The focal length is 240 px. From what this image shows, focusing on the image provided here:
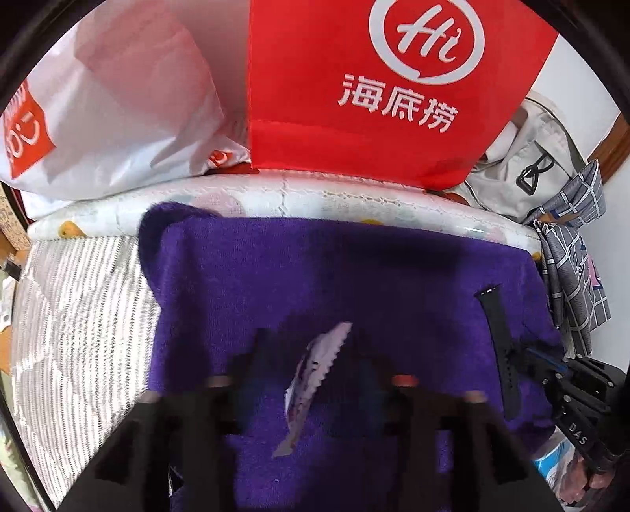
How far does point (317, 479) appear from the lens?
11.2cm

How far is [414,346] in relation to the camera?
0.158 metres

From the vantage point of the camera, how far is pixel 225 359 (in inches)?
5.26

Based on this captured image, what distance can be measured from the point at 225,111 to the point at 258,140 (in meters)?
0.048

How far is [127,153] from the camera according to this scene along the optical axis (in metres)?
0.116

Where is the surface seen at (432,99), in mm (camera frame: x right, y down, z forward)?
(91, -131, 130)

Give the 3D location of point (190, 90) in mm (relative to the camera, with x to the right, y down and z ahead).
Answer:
(-88, -133, 122)

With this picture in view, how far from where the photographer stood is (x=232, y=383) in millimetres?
82

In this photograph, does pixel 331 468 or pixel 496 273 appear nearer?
pixel 331 468

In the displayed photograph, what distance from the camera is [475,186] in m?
0.247

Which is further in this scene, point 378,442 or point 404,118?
point 404,118

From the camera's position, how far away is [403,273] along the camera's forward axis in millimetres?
172

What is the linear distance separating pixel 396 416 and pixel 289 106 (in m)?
0.195

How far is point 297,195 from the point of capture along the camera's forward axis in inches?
6.00

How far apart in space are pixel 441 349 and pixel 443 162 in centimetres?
16.9

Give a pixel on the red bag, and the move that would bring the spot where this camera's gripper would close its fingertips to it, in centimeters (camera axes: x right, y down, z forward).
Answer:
(394,87), offset (5.9, -16.6, -0.5)

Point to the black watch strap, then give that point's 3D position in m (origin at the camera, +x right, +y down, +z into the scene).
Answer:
(498,347), at (0.175, 0.069, 0.168)

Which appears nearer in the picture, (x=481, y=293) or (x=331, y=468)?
(x=331, y=468)

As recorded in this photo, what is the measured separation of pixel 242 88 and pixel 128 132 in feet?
0.348

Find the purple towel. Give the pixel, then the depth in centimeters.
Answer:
(354, 276), 16.3 centimeters
